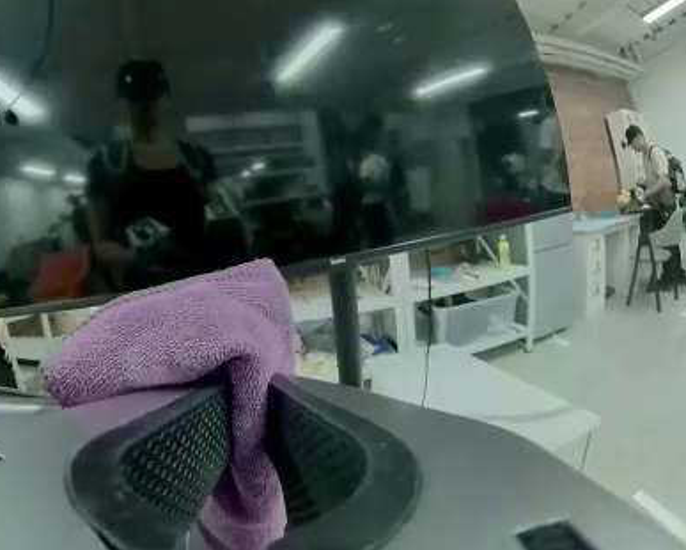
Am I right that point (302,329) is closer to the camera than point (85,245), or not? Yes or no?
No.
Can you tell how far point (396,265) is from the camera? Roughly is fine. Tell me briefly.
It's 156 cm away.
Compared with point (413,380), is point (132,252) closer to the camera? Yes or no?
Yes.
Need depth of point (321,103) from the camera. Roughly is fine. Tell me briefly.
I'd estimate 31 cm.
